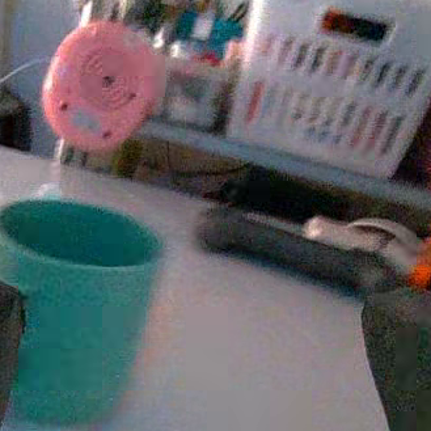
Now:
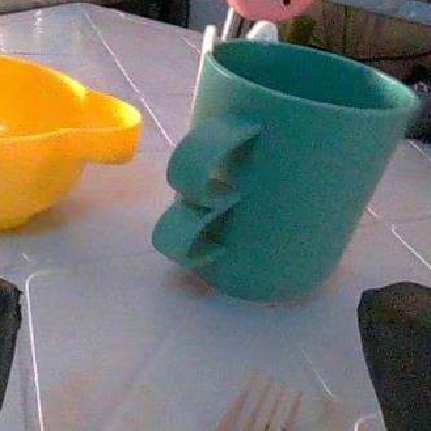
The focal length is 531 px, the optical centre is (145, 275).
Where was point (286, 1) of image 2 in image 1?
[106, 135]
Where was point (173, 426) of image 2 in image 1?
out of view
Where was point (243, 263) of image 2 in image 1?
[41, 396]
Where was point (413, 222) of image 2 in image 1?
[210, 331]
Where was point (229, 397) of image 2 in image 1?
out of view
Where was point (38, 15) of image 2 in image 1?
out of view
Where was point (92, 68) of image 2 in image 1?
out of view
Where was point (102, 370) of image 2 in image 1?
out of view
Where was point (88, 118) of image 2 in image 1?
out of view
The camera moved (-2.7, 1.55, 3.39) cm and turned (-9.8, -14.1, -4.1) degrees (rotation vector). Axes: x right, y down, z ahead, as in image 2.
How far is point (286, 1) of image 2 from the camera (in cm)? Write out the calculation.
Match in image 1: (106, 135)
Lens distortion: small
Corrected for the turn = (106, 135) rotated by (9.8, 14.1, 4.1) degrees = (254, 31)
Disparity in x = 254 - 286 = -32 px
Pixels from centre = 254 - 145 = 109 px
Depth = (focal length · move right - pixels from centre · move ahead) / disparity = (531 · (-2.7) - 109 · 3.39) / (-32) = (-1433.7 - 369.51) / (-32) = -1803.21 / (-32) = 56.4 cm
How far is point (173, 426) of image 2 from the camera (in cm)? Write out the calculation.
Match in image 1: out of view, so can't triangulate
Estimated depth ≈ 16.9 cm
